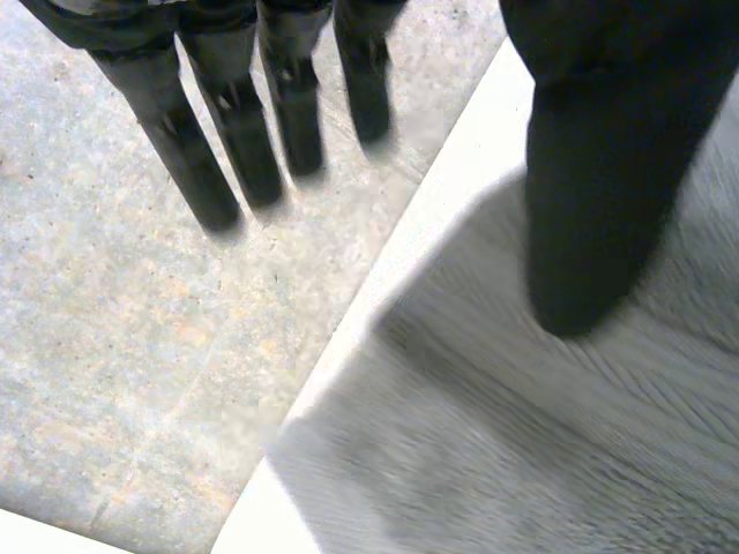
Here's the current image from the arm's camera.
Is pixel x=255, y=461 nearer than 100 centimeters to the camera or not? yes
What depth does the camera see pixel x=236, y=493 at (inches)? approx. 22.0 inches
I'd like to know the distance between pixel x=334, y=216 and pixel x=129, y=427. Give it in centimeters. approx. 34.6 centimeters
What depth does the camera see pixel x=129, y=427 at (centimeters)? approx. 52.0 centimeters
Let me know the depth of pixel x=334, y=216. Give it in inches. approx. 22.4 inches
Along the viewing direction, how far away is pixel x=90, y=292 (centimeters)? approx. 49.7 centimeters
